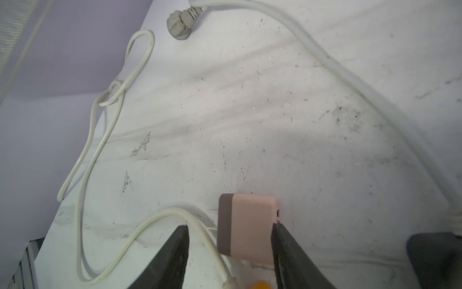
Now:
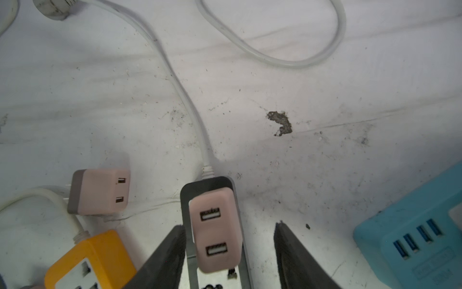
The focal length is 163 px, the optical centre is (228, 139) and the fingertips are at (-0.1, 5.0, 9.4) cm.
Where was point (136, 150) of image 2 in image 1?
[284, 168]
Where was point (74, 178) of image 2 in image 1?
[221, 204]
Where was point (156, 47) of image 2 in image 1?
[296, 27]
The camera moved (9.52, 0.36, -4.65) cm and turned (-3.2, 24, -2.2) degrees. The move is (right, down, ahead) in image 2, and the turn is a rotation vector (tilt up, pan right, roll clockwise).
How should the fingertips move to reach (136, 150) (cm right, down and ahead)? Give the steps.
Match in image 1: (284, 168)
Lens distortion: small
Without the rotation = (284, 168) rotated by (3.2, -24, 2.2) degrees = (213, 158)
Parallax in x = 213 - 136 = 77 px
Pixels from centre = 213 - 228 = -15 px
Depth = (focal length * move right - pixels from centre * move ahead) / parallax = (163 * 9.52 - (-15) * (-4.65)) / 77 = (1551.76 - 69.75) / 77 = 1482.01 / 77 = 19.2 cm
Right of the camera = (x - centre x) * depth / focal length = (136 - 228) * 19.2 / 163 = -10.8 cm
Down from the camera = (y - centre y) * depth / focal length = (150 - 139) * 19.2 / 163 = 1.3 cm
From the fingertips = (right, down, depth) - fingertips = (-10.8, 1.3, 19.2) - (-0.1, 5.0, 9.4) = (-10.7, -3.7, 9.8) cm
Between the fingers? no
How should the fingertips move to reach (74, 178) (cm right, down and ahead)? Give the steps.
Match in image 1: (221, 204)
Lens distortion: small
Without the rotation = (221, 204) rotated by (3.2, -24, 2.2) degrees = (145, 199)
Parallax in x = 145 - 74 = 71 px
Pixels from centre = 145 - 228 = -83 px
Depth = (focal length * move right - pixels from centre * move ahead) / parallax = (163 * 9.52 - (-83) * (-4.65)) / 71 = (1551.76 - 385.95) / 71 = 1165.81 / 71 = 16.4 cm
Right of the camera: about -15.4 cm
Down from the camera: about 3.6 cm
From the fingertips = (right, down, depth) - fingertips = (-15.4, 3.6, 16.4) - (-0.1, 5.0, 9.4) = (-15.3, -1.4, 7.0) cm
Between the fingers? no
